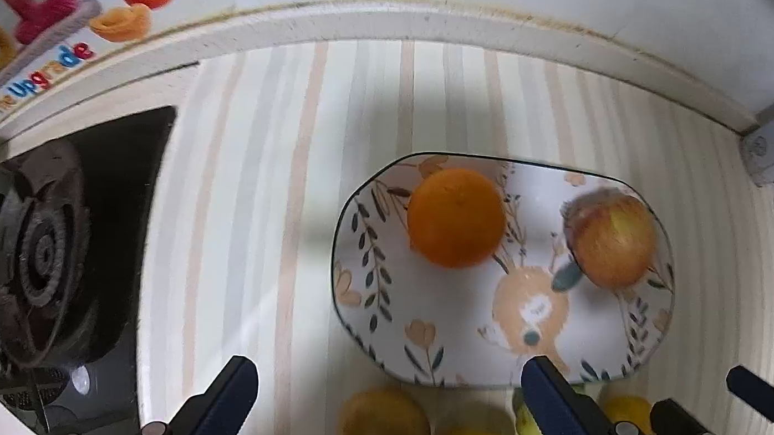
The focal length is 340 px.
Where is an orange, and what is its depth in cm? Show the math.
Location: (454, 213)
Endpoints: (456, 168), (456, 267)
Span in pixels = 267 - 168 = 99 px
True span ≈ 6.1 cm
Depth = focal length * true span / span in pixels = 340 * 6.1 / 99 = 20.9 cm
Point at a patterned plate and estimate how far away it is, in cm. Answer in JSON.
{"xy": [436, 326], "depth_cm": 23.2}
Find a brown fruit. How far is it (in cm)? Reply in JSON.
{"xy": [611, 231], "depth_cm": 18.5}
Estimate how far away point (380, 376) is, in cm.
23.5
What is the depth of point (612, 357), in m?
0.22
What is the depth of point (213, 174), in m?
0.26
